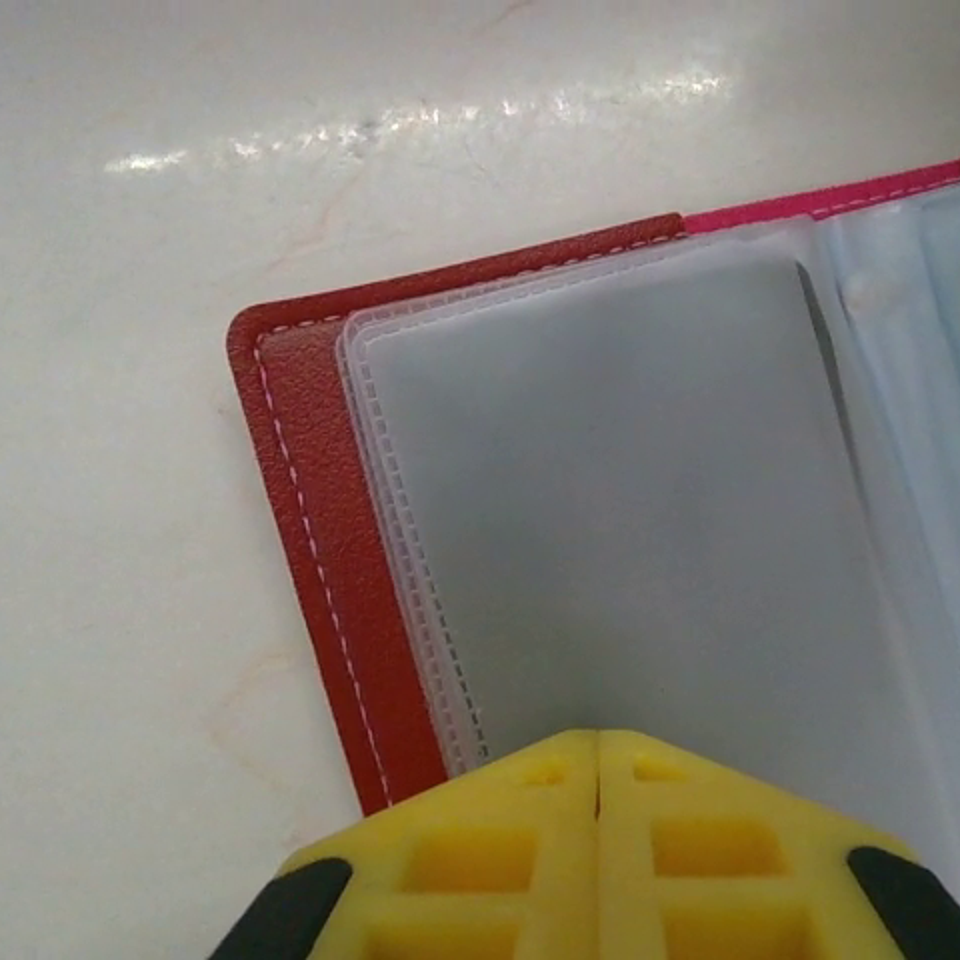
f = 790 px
Where does the holder at pixel (367, 601) sit, left or right, with respect to the gripper? Reply in plain English.
Answer: From what I can see, left.
Based on the wrist camera, what up or down move of the end effector aligns it with the holder at pixel (367, 601) (cm)? Reply in plain English.
Answer: Approximately 1.6 centimeters up.
Let me know the depth of the holder at pixel (367, 601). In cm, please. Reply in plain English.
Answer: Maybe 9.8 centimeters.
